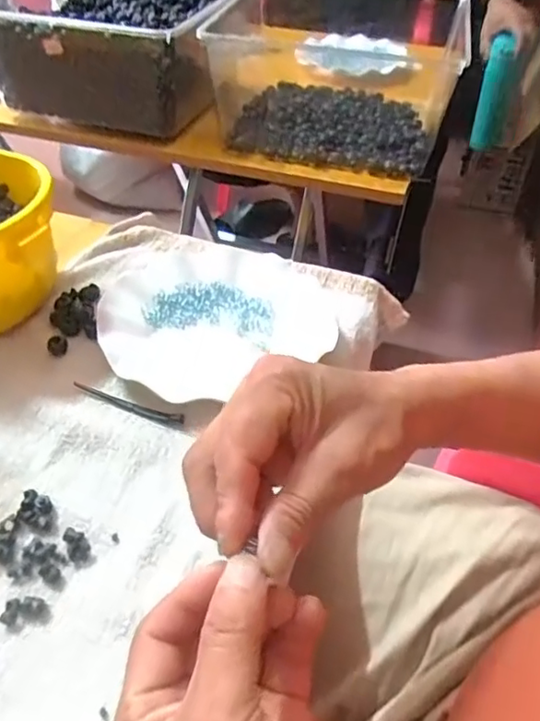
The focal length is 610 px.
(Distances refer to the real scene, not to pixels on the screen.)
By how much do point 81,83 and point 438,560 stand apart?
27.08 inches

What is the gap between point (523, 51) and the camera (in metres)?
1.24

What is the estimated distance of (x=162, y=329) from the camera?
1.621 feet

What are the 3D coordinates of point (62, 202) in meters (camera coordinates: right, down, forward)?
(-0.579, -0.440, 1.664)

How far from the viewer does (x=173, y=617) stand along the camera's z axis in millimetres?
251

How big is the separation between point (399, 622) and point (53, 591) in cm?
21.9

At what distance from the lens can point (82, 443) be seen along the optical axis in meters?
0.41

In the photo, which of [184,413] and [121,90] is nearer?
[184,413]

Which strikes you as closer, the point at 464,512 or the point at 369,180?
the point at 464,512

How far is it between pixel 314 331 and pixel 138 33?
16.42 inches

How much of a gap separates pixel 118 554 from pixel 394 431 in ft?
0.61

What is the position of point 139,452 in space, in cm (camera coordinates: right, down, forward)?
(-8.8, 6.2, 41.0)

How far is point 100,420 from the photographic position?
423mm

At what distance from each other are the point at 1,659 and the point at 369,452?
0.22 meters

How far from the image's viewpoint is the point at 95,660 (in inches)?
12.47

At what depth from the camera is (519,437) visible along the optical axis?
0.35 metres

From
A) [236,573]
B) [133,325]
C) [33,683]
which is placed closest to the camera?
[236,573]

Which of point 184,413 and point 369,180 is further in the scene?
point 369,180

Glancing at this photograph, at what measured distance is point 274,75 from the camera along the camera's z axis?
0.93m

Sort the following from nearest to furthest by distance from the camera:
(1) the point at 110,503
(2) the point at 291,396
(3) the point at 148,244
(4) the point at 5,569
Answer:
(2) the point at 291,396, (4) the point at 5,569, (1) the point at 110,503, (3) the point at 148,244

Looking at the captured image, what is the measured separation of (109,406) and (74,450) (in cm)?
4.3

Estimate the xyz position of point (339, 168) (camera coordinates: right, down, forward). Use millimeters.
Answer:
(85, -235, 736)

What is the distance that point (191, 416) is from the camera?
423 millimetres
